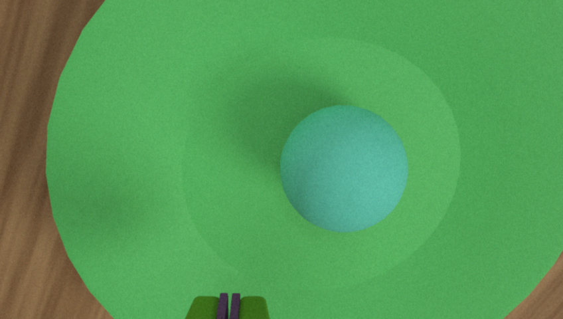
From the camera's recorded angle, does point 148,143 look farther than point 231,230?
No

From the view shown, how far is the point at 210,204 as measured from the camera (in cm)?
16.6

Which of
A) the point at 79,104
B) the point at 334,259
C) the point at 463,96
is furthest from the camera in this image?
the point at 334,259

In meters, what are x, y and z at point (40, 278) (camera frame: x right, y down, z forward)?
(-0.098, 0.048, 0.179)

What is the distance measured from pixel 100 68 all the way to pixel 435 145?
0.115m

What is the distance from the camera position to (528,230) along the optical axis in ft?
0.543

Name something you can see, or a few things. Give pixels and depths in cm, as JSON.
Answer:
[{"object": "ball", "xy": [344, 168], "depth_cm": 12.1}, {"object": "plate", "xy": [221, 119], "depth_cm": 15.2}]

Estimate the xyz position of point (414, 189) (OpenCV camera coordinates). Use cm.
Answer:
(5.1, 1.1, 16.9)

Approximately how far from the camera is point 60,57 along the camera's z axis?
0.473 feet

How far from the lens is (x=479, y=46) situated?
0.459 feet

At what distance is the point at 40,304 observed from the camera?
18.5 cm

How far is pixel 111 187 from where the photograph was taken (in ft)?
0.490

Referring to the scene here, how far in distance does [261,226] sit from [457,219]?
0.251ft

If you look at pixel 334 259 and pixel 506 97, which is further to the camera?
pixel 334 259

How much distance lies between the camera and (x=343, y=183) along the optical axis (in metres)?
0.121

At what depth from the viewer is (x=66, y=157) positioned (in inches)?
5.43

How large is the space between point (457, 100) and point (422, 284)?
0.253ft

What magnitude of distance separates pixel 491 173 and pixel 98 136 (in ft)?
0.451
